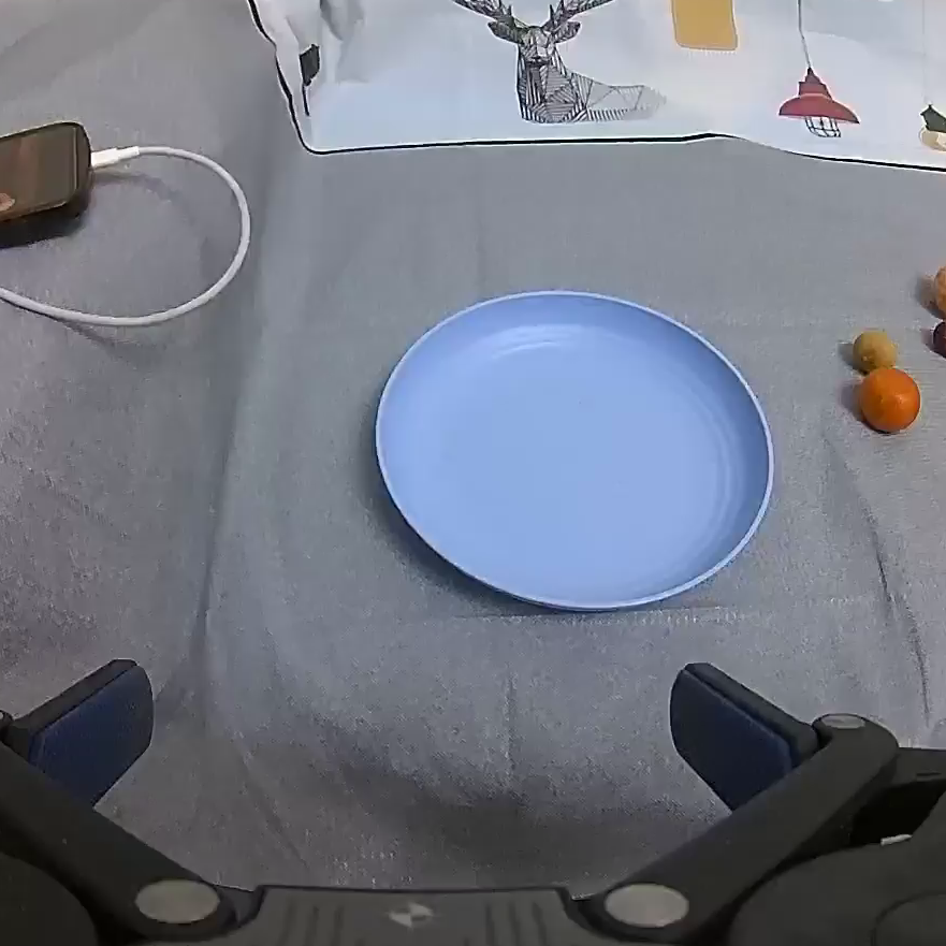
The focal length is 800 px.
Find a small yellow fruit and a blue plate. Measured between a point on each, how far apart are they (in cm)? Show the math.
Small yellow fruit: pixel (872, 352), depth ≈ 42.5 cm
Blue plate: pixel (575, 450), depth ≈ 40.5 cm
Gap across the image ≈ 20.5 cm
Depth gap = 42.5 - 40.5 = 2.0 cm
Total distance = √(gap across the image² + depth gap²) = √(20.5² + 2.0²) = 20.6 cm
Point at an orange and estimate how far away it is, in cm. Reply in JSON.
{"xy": [890, 402], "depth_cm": 39.4}
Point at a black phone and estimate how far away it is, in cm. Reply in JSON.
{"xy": [13, 188], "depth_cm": 29.9}
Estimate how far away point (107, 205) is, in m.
0.33
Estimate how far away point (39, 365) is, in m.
0.28
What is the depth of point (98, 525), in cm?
28.7
